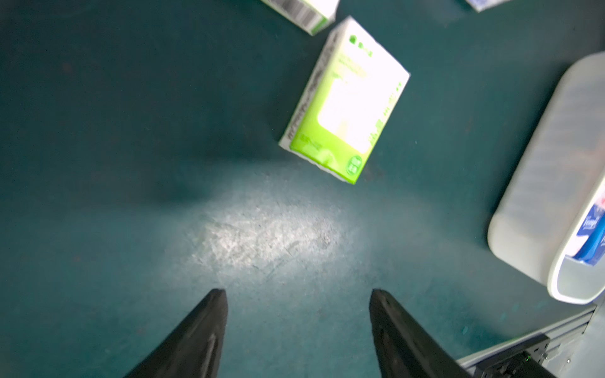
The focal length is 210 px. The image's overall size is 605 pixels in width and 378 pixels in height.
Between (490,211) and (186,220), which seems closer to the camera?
(186,220)

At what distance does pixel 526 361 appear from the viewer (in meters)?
0.348

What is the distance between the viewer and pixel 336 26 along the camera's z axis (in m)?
0.132

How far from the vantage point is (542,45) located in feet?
0.649

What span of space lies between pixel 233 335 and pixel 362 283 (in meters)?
0.117

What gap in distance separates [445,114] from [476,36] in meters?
0.060

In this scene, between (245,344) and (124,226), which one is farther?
(245,344)

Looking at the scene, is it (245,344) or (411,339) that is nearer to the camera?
(411,339)

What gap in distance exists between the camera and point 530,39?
0.191 meters

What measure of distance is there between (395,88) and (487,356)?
1.443 feet

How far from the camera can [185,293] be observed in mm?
143

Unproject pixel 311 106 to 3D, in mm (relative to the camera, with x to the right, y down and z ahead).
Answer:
(6, -40, 116)

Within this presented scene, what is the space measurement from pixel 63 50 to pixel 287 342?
228mm

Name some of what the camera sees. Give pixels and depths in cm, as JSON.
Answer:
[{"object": "green packet", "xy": [347, 101], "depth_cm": 11.9}]

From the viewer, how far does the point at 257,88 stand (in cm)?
12.6

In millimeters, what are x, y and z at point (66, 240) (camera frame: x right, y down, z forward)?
(-125, 28, 113)

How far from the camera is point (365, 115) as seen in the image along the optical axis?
0.124 metres

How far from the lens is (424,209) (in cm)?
20.0
